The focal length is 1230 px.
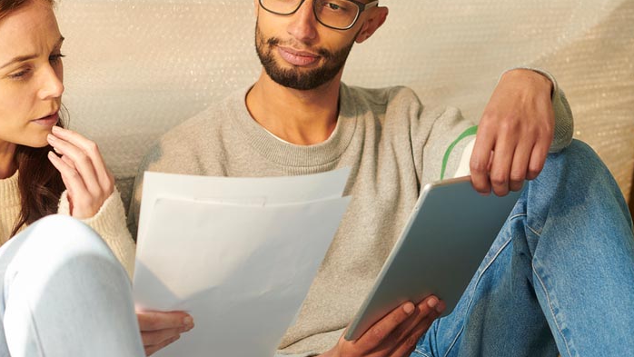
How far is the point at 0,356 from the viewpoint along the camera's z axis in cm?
94

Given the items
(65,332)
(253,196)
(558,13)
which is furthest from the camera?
(558,13)

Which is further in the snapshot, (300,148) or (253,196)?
(300,148)

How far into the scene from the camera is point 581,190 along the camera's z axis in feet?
3.89

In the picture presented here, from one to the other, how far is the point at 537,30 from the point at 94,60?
68cm

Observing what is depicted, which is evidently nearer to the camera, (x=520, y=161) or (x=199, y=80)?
(x=520, y=161)

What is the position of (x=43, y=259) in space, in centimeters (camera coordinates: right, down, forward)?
(-20, 6, 91)

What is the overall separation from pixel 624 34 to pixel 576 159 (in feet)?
2.53

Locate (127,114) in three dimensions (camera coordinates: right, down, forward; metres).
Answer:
(-0.24, -0.08, 1.59)

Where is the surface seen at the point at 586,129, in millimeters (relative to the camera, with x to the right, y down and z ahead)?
(409, -75, 1860)

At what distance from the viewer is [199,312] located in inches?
44.2

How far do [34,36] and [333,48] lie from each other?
32 cm

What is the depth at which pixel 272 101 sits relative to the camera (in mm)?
1405

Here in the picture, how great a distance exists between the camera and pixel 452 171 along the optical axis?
1.35 metres

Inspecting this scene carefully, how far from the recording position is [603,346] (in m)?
1.12

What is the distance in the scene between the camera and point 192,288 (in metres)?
1.09

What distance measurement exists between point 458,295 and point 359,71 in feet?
1.93

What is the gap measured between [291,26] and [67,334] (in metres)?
0.57

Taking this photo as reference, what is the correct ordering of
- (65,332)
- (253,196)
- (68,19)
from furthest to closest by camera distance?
(68,19) → (253,196) → (65,332)

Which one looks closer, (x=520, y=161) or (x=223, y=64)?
(x=520, y=161)

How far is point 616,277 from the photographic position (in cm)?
114

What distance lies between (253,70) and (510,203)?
60 cm

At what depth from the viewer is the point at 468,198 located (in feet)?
3.65
